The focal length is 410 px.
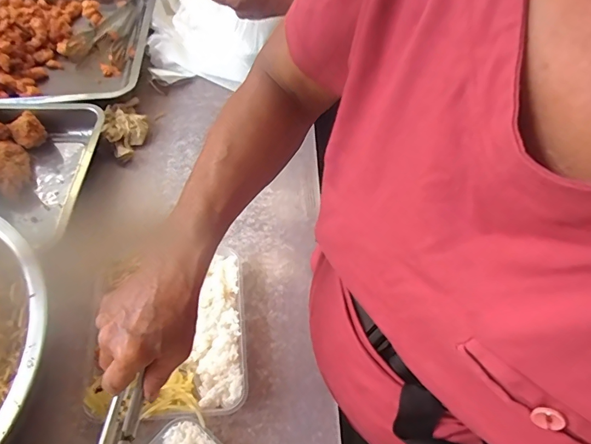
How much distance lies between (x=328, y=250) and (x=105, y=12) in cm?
77.3

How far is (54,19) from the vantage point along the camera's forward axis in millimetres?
802

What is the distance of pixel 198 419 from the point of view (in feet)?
1.313

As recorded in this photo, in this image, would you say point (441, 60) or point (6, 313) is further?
point (6, 313)

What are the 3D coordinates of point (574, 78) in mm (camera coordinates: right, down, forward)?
(95, -48, 163)

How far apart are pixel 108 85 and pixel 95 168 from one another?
20.6 centimetres

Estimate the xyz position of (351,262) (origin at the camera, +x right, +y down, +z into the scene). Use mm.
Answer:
(39, 30, 302)

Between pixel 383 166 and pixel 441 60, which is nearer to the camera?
pixel 441 60

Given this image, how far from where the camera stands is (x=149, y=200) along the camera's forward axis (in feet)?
1.940

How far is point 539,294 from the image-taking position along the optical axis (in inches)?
7.41

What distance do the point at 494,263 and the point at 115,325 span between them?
256mm

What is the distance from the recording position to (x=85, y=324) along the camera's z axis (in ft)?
1.545

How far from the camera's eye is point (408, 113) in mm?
233

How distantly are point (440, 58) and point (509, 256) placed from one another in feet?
0.314

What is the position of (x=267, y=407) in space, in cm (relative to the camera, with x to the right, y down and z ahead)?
(-3.2, 20.7, 44.0)

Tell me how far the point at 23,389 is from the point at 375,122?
364 millimetres

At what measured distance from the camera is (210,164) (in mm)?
352

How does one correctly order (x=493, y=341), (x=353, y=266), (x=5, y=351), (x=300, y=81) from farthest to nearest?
(x=5, y=351) > (x=300, y=81) > (x=353, y=266) > (x=493, y=341)

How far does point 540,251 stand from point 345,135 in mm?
140

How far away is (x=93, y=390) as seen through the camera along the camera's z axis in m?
0.411

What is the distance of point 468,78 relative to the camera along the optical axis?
0.647ft

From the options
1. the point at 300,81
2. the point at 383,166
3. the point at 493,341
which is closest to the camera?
the point at 493,341

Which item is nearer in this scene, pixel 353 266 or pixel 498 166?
pixel 498 166
